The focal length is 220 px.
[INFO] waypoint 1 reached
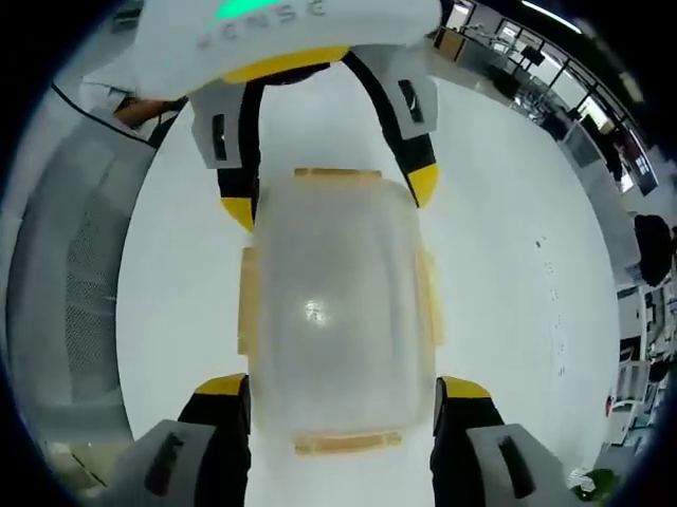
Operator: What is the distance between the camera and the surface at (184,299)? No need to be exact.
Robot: Roughly 18 centimeters.
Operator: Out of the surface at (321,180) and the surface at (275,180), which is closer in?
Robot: The surface at (321,180).
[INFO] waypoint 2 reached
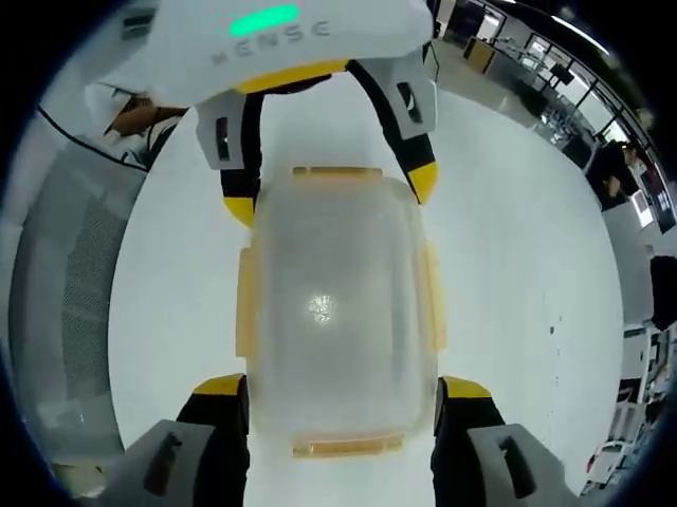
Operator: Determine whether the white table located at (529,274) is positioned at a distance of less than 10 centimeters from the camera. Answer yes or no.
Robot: No.
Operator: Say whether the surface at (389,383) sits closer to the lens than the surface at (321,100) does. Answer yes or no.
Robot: Yes.
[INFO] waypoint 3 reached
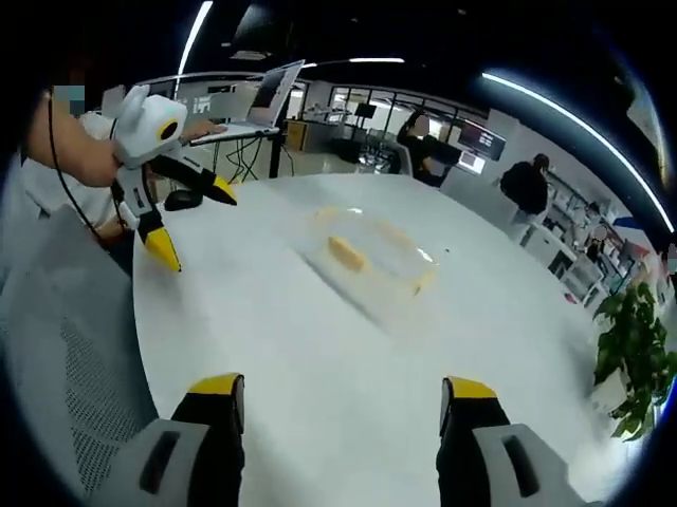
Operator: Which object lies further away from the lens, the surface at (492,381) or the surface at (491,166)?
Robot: The surface at (491,166).
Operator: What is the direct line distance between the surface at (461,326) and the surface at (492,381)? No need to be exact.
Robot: Roughly 10 centimeters.
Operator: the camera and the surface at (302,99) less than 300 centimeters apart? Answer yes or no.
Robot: No.
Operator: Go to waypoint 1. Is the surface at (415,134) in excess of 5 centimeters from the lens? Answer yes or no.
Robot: Yes.
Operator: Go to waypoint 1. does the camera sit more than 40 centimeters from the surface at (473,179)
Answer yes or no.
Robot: No.
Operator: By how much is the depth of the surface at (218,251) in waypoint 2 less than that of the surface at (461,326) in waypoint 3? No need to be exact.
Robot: 11 centimeters.
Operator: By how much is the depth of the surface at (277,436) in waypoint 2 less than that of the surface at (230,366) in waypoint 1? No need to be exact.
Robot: 4 centimeters.
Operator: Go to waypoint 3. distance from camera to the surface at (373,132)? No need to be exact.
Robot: Roughly 437 centimeters.
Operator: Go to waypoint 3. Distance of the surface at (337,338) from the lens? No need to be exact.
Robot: Roughly 25 centimeters.
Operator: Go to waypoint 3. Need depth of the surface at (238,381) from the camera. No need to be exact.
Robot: Roughly 9 centimeters.
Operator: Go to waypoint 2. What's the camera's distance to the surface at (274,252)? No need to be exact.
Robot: Roughly 15 centimeters.
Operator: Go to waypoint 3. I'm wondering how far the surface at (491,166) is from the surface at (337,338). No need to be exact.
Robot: Roughly 508 centimeters.
